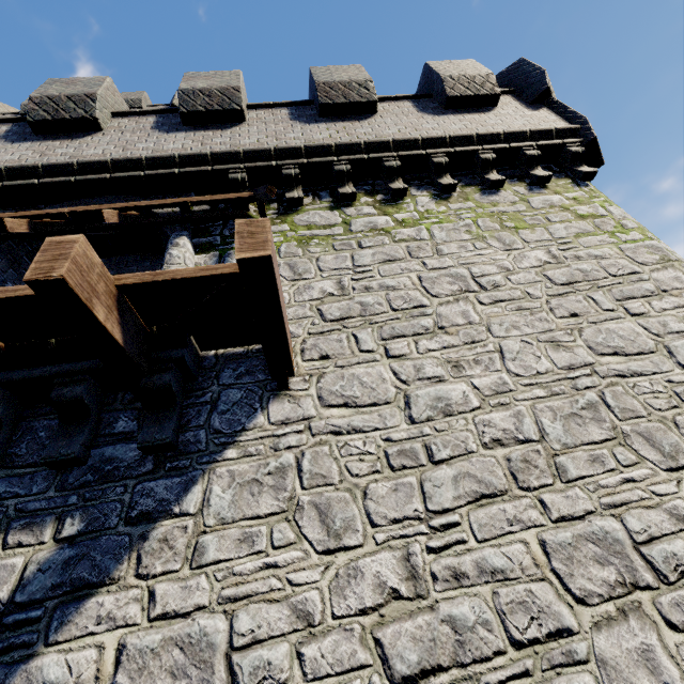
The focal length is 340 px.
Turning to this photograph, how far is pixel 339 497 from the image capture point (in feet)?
10.7

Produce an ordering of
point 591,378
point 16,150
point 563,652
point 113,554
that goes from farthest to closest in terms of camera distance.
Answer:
1. point 16,150
2. point 591,378
3. point 113,554
4. point 563,652

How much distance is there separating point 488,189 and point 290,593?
24.0 feet

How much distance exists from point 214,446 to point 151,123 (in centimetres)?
770

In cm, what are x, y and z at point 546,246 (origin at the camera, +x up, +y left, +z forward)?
(159, -341, 569)

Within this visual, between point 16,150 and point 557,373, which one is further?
point 16,150

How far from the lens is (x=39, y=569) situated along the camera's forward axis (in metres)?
2.91

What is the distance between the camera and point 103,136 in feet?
23.4

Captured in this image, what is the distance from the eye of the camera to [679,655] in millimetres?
2592

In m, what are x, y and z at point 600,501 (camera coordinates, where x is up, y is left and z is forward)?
(-1.52, -2.46, 3.26)

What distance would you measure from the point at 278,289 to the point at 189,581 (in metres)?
2.57

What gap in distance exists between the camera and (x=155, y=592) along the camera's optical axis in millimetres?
2812

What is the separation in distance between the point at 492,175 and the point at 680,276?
3596mm

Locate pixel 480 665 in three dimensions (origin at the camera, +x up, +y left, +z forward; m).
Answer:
(-2.41, -1.03, 2.55)

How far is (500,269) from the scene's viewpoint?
5.32m

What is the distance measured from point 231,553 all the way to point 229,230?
4888 mm

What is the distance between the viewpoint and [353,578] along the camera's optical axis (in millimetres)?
2877

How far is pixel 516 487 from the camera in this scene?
333 centimetres

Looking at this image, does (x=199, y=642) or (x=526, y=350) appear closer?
(x=199, y=642)

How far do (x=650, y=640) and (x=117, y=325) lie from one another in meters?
5.12

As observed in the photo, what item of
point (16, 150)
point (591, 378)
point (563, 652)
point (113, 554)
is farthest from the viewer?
point (16, 150)

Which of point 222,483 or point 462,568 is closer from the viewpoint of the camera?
point 462,568

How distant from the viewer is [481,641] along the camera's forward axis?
2635 millimetres
